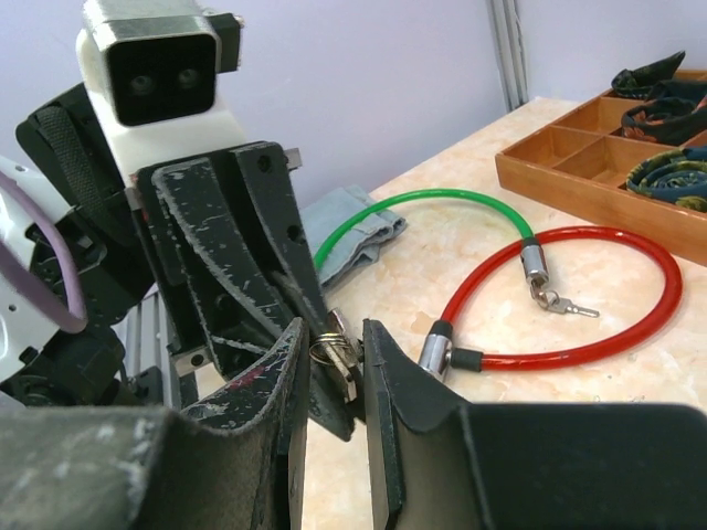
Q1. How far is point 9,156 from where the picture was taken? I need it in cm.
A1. I'd say 55.6 centimeters.

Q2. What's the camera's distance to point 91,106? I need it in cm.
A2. The depth is 21.0 centimeters.

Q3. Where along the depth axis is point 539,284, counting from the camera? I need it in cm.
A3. Roughly 40.0 centimeters.

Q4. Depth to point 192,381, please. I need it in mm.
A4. Approximately 502 millimeters.

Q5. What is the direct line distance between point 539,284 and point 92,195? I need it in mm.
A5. 361 millimeters

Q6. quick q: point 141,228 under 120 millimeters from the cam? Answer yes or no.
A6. no

